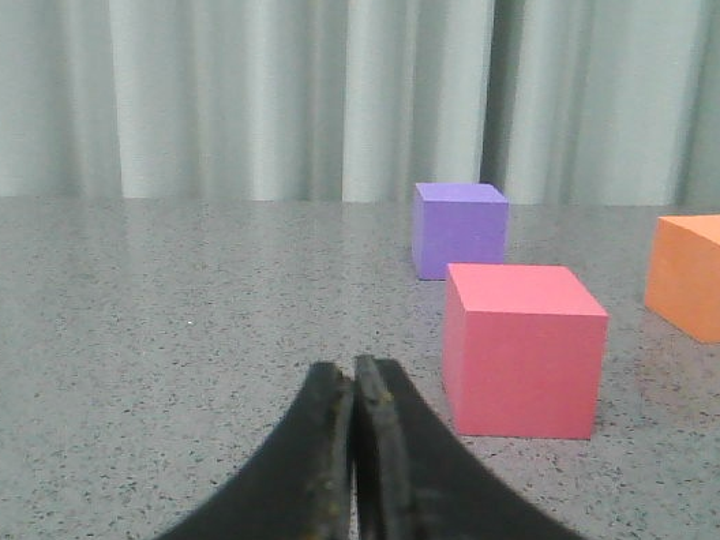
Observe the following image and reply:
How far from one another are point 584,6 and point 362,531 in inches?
27.31

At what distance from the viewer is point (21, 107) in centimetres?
67.8

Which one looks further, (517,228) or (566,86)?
(566,86)

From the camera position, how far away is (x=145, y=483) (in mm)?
265

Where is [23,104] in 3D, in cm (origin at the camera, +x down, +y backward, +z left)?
(-16.9, -67.8, 34.2)

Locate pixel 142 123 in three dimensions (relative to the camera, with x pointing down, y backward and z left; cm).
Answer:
(-15.0, -68.0, 22.2)

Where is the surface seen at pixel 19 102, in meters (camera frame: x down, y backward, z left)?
(-0.170, -0.676, 0.345)

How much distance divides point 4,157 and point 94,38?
153mm

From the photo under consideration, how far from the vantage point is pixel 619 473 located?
27.9 centimetres

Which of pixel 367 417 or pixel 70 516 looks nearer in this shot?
pixel 367 417

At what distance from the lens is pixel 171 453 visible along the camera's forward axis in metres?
0.28

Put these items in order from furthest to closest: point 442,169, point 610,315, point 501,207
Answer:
point 442,169, point 501,207, point 610,315

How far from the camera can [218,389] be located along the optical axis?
33.4 centimetres

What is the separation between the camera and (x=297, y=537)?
0.217 feet

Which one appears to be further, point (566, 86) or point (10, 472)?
point (566, 86)

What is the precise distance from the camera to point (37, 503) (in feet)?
0.83

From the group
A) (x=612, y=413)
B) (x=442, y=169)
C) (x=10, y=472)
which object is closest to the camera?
(x=10, y=472)

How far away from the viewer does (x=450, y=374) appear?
1.066ft

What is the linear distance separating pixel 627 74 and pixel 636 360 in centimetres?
42.8

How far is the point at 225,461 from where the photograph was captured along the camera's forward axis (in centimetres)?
27.8

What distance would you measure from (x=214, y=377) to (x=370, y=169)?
1.316 ft

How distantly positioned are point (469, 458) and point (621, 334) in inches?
13.96

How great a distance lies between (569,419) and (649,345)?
0.413 feet
